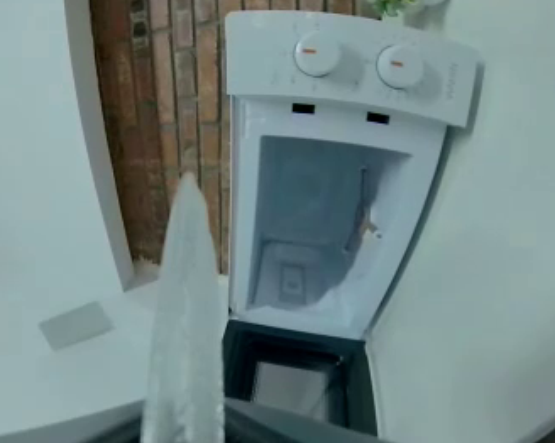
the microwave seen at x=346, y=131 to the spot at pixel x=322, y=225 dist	36.6 centimeters
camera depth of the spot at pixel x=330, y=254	61.3 centimeters
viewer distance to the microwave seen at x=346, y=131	28.8 centimeters
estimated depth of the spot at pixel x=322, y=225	63.7 centimeters
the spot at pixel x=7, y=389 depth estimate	38.2 centimeters
